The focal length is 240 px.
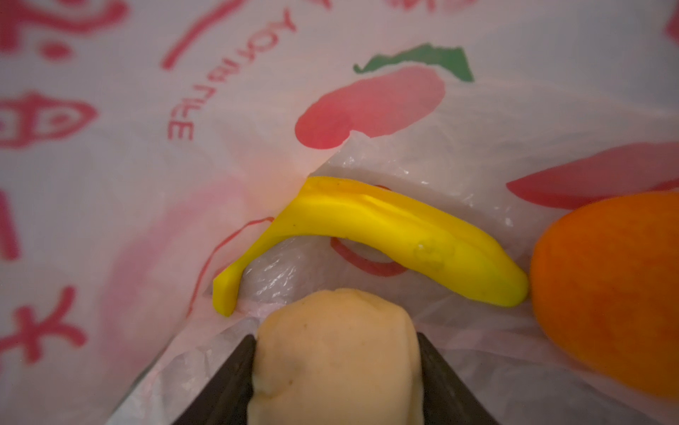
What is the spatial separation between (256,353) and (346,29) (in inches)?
6.90

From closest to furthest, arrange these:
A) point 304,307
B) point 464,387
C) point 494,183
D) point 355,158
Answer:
point 464,387, point 304,307, point 494,183, point 355,158

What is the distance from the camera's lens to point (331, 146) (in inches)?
5.68

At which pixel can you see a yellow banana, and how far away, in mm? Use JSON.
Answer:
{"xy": [385, 236], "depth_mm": 106}

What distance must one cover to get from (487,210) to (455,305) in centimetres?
4.5

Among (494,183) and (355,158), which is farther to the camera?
(355,158)

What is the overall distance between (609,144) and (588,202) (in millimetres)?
27

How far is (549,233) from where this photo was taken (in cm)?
10.0

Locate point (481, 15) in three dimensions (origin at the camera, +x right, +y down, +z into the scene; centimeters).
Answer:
(8.2, -10.1, 13.2)

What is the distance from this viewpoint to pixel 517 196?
0.11 m

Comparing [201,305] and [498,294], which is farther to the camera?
[201,305]

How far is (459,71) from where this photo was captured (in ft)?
0.43

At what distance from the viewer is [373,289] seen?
0.410 ft

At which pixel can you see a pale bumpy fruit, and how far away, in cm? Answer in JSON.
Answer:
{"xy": [336, 367], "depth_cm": 7.5}

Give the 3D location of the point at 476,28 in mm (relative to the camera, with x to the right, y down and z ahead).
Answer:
(79, -94, 131)

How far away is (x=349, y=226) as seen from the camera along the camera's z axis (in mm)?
111

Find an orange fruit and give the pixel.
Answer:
(606, 294)

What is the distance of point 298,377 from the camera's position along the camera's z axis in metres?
0.07

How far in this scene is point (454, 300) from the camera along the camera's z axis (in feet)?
0.38

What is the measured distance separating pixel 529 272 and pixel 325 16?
18.2 cm
